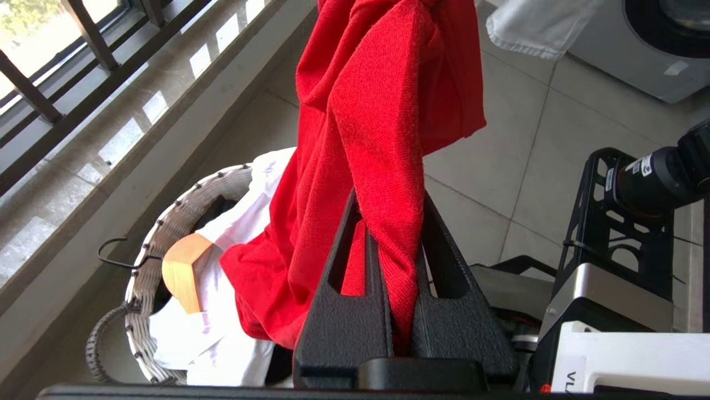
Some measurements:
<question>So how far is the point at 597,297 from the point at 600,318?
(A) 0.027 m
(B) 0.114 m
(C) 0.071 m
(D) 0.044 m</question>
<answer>A</answer>
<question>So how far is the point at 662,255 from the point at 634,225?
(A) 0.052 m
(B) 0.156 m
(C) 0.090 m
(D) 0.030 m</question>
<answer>A</answer>
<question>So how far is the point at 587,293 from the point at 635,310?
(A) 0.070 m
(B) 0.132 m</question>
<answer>A</answer>
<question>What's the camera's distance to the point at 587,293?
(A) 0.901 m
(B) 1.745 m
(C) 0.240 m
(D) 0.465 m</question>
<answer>D</answer>
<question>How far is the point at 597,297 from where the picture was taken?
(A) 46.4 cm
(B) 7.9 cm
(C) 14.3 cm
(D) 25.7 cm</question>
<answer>A</answer>
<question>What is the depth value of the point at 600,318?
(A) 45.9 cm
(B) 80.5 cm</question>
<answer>A</answer>
